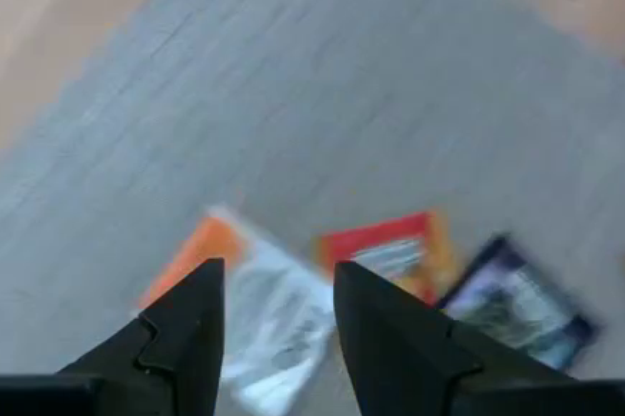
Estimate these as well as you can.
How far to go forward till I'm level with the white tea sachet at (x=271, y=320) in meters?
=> About 0.089 m.
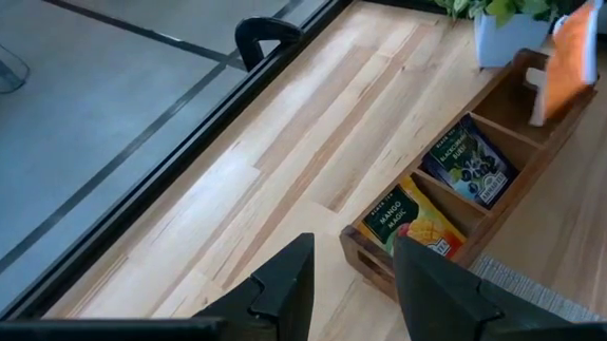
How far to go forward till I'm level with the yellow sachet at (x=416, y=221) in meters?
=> About 0.143 m.
